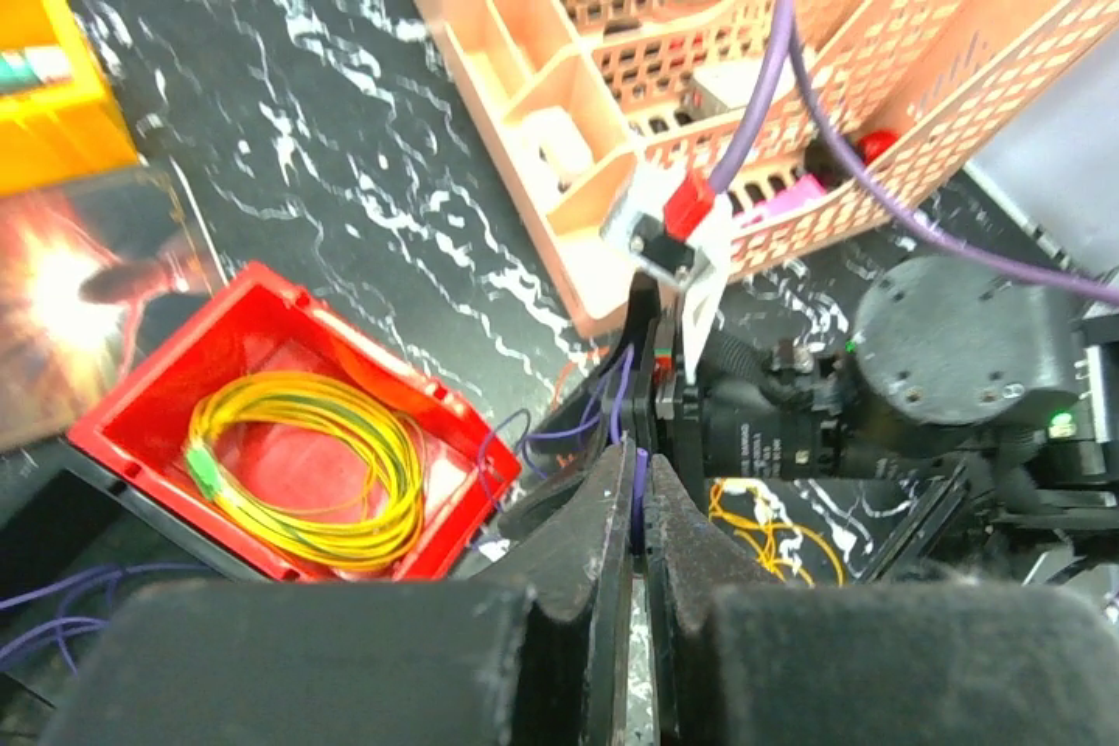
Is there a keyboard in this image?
no

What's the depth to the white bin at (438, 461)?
This image doesn't seem to have a white bin in it.

